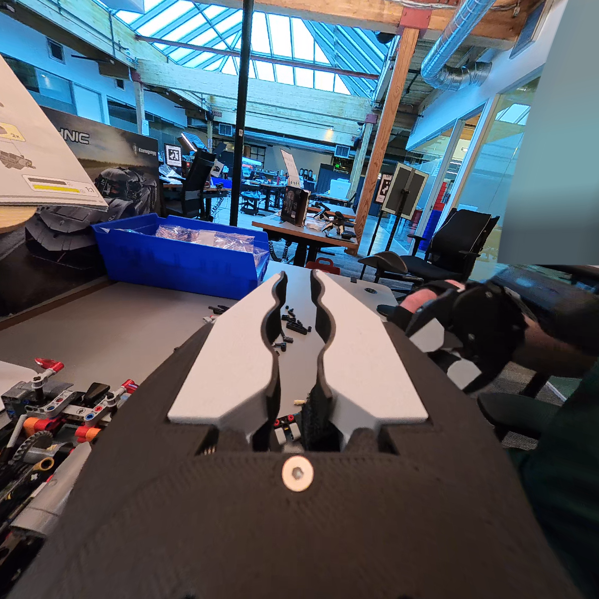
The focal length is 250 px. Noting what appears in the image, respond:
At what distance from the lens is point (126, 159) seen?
0.49 meters

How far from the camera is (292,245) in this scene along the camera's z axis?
4249 millimetres

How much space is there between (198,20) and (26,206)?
7.35 metres

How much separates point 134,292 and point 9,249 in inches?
6.30

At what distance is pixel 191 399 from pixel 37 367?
331 millimetres

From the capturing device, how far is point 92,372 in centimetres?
28.1

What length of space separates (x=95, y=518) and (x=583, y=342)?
9.70 inches

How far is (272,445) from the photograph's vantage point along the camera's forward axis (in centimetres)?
23.3

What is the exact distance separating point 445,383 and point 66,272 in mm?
544

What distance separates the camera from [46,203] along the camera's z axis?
0.24 metres

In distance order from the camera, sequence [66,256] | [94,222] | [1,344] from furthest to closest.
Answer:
[94,222] → [66,256] → [1,344]

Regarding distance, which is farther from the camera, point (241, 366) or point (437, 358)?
point (437, 358)

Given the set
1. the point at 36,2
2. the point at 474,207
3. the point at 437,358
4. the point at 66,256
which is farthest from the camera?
the point at 36,2

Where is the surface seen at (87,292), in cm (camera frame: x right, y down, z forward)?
(-36.1, -1.2, 42.7)

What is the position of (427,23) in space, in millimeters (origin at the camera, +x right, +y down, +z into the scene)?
(1554, -3352, 3049)

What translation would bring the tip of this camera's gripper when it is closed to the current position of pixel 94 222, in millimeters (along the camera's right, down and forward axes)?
(-362, -120, 293)

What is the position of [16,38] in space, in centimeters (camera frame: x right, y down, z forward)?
(-513.4, -473.8, 455.7)

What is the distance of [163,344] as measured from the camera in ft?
1.12

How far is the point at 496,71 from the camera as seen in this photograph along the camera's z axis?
11.089 feet

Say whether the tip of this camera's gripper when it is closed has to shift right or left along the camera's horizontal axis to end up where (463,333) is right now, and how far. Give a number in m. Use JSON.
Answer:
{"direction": "right", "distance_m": 0.155}

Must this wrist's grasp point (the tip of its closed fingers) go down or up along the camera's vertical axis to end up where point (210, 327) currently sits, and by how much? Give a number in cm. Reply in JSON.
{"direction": "down", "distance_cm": 2.6}

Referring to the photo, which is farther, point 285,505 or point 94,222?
point 94,222

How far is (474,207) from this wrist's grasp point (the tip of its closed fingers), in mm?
4171

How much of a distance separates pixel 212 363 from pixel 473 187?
14.640 ft

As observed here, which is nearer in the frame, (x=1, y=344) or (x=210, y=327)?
(x=210, y=327)

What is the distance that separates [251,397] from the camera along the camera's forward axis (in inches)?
2.66

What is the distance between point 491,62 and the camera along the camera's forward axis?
3.54m
